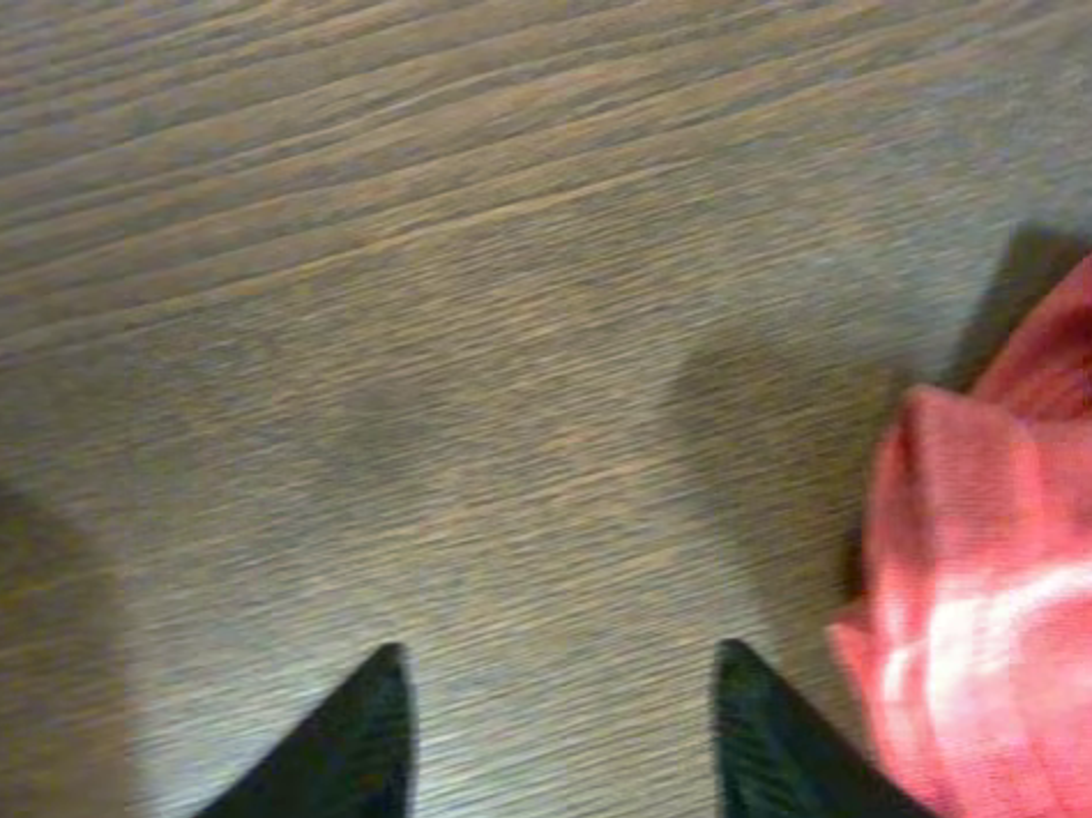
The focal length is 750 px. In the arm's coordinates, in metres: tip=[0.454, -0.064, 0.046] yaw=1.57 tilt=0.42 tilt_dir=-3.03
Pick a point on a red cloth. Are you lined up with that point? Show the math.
Red cloth: pixel (1070, 637)
Going straight down, the gripper lands at: (577, 578)
Gap right in the picture ≈ 0.080 m
Gap up in the picture ≈ -0.002 m
Picture right, in the arm's axes = (cos(yaw), sin(yaw)) = (cos(1.57), sin(1.57)) = (0.001, 1.000)
Picture up, in the arm's axes = (-sin(yaw), cos(yaw)) = (-1.000, 0.001)
Move = gap right × picture right + gap up × picture up = 0.080 × (0.001, 1.000) + (-0.002) × (-1.000, 0.001) = (0.002, 0.080) m
Target = tip + move = (0.454, -0.064) + (0.002, 0.080) = (0.456, 0.016) m
Distance to move = √(0.002² + 0.080²) = 0.080 m
Lined up (within 0.02 m)? 0.080 ≥ 0.02, so no
